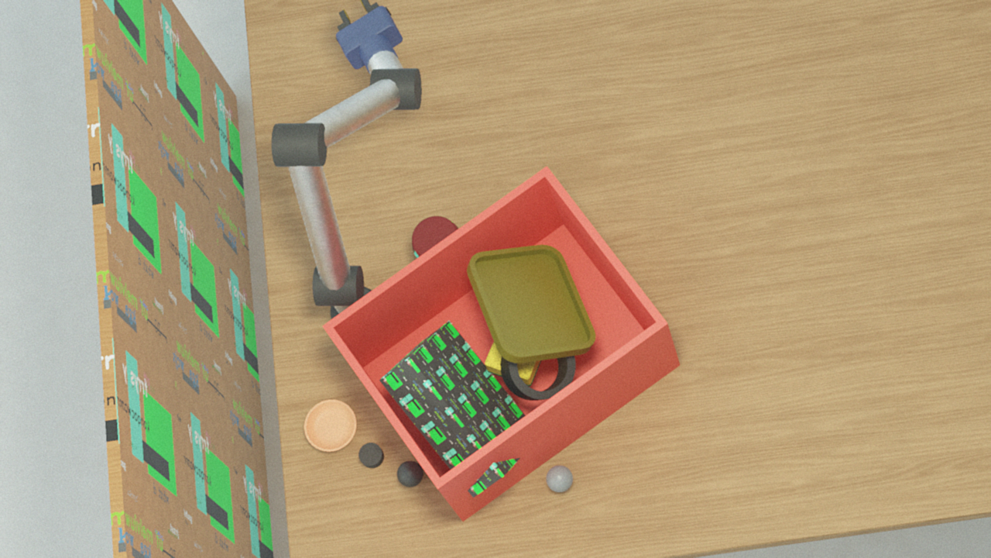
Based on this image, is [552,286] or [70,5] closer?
[552,286]

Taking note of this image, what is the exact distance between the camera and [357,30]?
3.78 metres

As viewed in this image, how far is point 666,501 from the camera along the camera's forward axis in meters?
3.73

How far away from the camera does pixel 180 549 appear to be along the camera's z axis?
401.2 centimetres

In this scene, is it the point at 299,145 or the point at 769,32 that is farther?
the point at 769,32

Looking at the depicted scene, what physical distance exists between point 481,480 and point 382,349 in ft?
1.04

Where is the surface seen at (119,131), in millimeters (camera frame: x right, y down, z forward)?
(-597, -234, 4022)

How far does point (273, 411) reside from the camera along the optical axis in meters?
4.77

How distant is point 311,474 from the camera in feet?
12.56

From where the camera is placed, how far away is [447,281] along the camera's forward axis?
3.79 m

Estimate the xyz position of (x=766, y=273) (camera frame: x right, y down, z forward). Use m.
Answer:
(0.409, -0.009, 3.816)

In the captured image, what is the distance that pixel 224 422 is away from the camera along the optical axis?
4454 millimetres

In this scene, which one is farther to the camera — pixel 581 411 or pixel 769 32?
pixel 769 32

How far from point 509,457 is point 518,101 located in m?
0.62

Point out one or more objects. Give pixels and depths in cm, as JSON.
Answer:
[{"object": "box", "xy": [454, 401], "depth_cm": 363.6}, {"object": "tray", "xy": [530, 303], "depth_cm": 368.6}]

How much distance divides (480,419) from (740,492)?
0.40 meters

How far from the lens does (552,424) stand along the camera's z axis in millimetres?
3643

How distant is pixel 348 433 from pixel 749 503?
614mm
